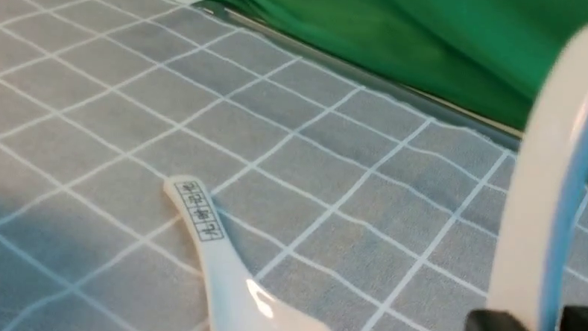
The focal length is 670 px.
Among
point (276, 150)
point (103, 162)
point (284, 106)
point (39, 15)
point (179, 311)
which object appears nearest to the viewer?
point (179, 311)

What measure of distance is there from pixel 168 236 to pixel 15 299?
0.211ft

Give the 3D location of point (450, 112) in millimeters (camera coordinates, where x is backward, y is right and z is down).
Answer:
(-407, 94, -32)

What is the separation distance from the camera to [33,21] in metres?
0.41

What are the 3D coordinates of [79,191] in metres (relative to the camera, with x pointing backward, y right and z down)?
(-0.294, -0.093, 0.012)

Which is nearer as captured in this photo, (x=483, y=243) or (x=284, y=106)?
(x=483, y=243)

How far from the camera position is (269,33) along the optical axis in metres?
0.45

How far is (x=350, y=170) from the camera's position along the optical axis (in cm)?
34.1

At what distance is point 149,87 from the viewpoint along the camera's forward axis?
37.2 centimetres

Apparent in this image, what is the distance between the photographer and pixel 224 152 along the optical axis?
336 millimetres

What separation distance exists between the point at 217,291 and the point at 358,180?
4.39 inches

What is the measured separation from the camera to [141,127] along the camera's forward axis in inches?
13.47

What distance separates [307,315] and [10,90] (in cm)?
20.3

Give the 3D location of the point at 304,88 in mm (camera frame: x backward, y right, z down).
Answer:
(-401, 6, -46)

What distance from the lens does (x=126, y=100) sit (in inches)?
14.12

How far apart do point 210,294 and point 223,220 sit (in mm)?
50

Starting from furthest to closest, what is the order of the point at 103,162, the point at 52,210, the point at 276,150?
the point at 276,150 → the point at 103,162 → the point at 52,210

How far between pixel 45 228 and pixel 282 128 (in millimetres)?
137

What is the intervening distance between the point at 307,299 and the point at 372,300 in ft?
0.09

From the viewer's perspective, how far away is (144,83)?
37.6 cm

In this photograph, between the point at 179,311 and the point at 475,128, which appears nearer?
the point at 179,311

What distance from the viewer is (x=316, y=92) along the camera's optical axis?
1.311 feet

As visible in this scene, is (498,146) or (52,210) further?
(498,146)
